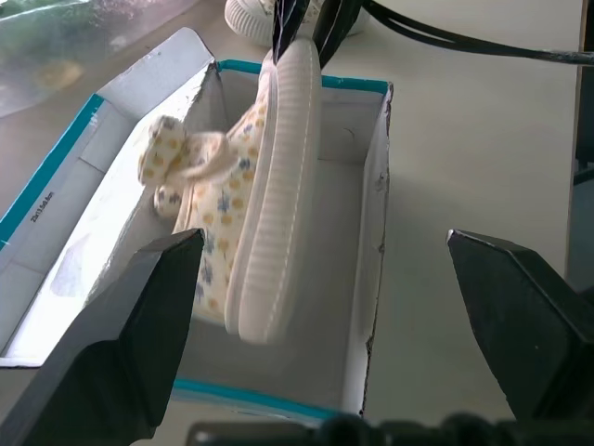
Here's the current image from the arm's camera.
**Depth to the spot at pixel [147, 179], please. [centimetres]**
19.1 centimetres

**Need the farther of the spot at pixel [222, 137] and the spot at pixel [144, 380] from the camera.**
the spot at pixel [222, 137]

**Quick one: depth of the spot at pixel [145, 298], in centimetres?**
6.5 centimetres

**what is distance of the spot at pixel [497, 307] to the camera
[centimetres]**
7.8 centimetres

